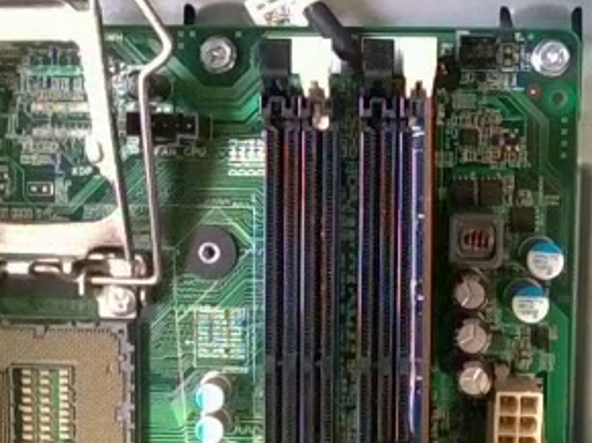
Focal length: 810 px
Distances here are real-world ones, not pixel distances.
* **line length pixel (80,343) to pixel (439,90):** 0.097 m
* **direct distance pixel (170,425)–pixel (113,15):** 0.094 m
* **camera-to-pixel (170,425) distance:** 0.186 m
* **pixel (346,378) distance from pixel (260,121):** 0.059 m
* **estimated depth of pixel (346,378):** 0.176 m
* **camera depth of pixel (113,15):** 0.185 m
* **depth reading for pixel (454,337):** 0.170 m
